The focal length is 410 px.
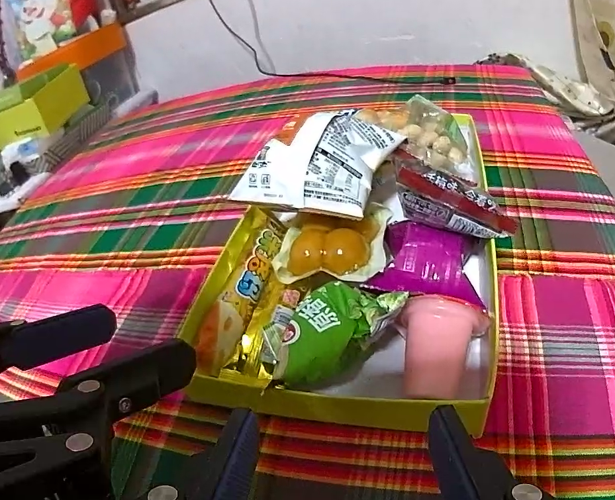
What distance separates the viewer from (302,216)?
24.4cm

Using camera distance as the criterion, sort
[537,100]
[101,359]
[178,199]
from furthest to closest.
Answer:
[537,100], [178,199], [101,359]

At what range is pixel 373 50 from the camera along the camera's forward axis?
30.89 inches

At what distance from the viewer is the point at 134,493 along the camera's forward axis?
16.7 centimetres

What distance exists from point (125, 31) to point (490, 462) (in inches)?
45.28

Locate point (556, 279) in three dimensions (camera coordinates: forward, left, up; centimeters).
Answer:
(21.1, -14.9, -1.3)

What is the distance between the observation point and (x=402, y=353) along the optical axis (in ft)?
0.58

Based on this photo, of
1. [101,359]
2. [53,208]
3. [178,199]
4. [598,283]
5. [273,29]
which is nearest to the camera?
[598,283]

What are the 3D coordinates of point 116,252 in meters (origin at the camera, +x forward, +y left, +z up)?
(0.345, 0.175, 0.002)

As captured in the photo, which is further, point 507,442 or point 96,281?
point 96,281

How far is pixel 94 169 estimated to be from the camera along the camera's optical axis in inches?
21.69

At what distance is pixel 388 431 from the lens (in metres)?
0.17

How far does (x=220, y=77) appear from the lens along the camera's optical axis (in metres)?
0.92

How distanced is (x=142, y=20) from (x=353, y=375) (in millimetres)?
1042

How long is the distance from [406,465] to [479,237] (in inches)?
4.89

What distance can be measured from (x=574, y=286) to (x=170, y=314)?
10.21 inches

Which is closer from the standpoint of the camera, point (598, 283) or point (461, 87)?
point (598, 283)

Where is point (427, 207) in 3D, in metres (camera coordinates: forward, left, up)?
(0.197, -0.059, 0.022)

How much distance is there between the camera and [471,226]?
7.72 inches

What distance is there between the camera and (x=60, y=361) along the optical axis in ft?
0.83

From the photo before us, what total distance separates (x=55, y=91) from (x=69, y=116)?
0.07m

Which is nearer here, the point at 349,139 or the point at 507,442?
the point at 507,442

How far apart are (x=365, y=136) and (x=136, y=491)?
0.24 m
